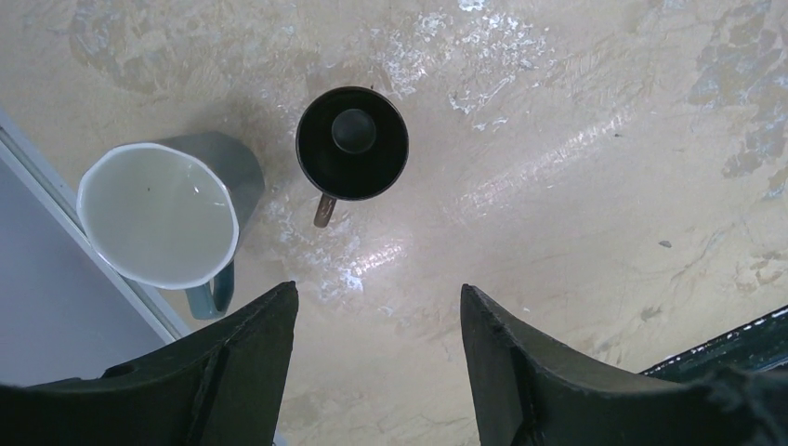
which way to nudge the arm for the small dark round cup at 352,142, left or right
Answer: Left
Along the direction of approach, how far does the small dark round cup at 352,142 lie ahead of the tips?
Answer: 17.6 centimeters
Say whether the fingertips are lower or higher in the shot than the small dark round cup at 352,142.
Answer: Lower
